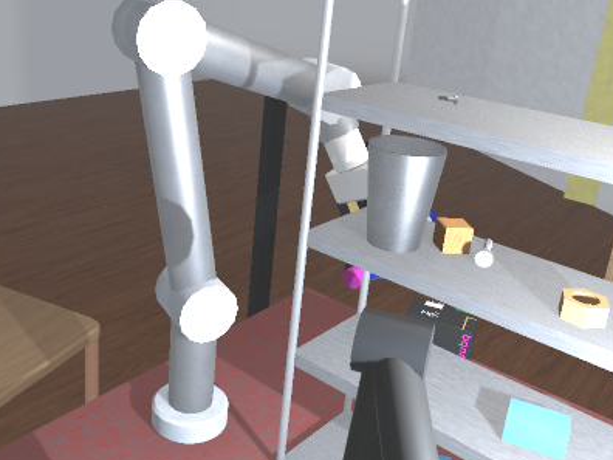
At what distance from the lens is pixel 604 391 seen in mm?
2314

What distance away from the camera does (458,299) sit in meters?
0.702

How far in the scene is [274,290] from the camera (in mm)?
2702

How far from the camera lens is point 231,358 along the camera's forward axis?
3.789ft

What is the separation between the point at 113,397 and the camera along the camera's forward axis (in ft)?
3.364

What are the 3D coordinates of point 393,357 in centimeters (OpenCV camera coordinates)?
(6.6, 9.7, 54.6)

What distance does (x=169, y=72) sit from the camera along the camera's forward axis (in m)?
0.739

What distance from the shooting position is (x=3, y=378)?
1263 millimetres

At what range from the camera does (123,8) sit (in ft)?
2.479

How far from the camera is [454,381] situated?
845 millimetres
